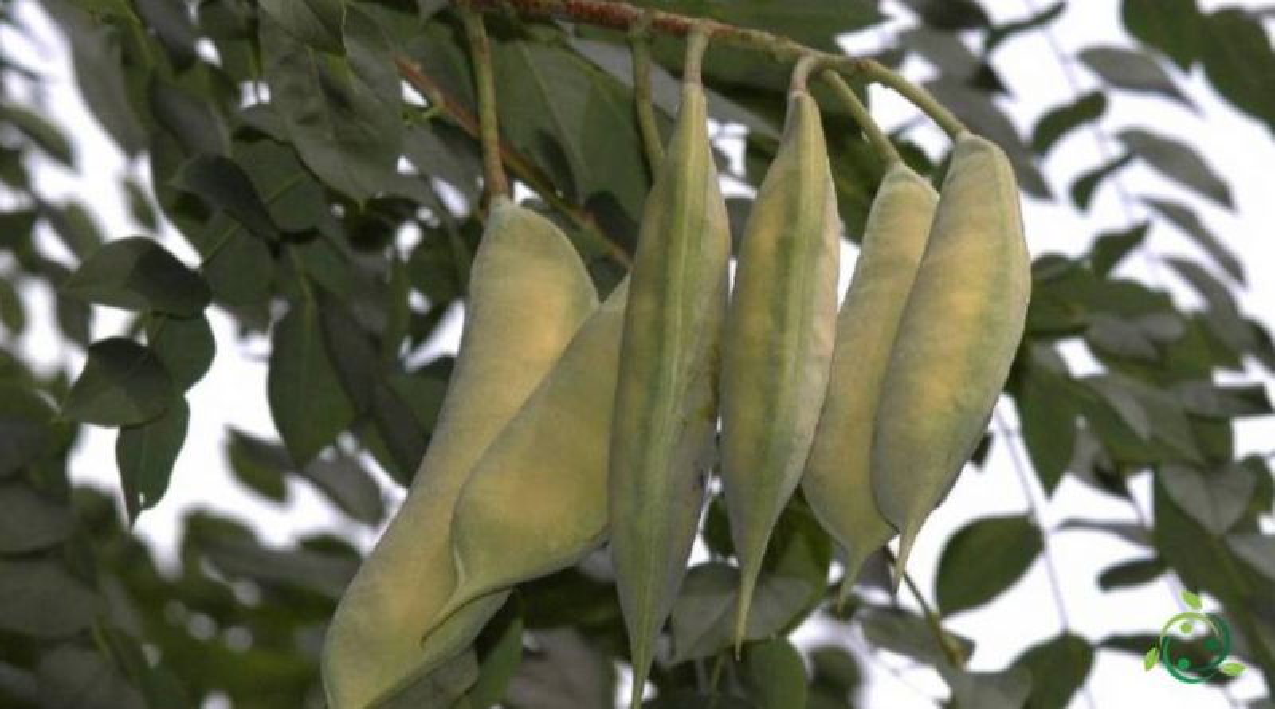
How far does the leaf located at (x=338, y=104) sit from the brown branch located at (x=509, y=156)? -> Around 0.086 m, point to point.
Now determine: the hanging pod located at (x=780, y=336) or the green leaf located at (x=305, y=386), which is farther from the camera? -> The green leaf.
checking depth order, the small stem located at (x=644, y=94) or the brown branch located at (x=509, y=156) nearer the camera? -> That's the small stem.
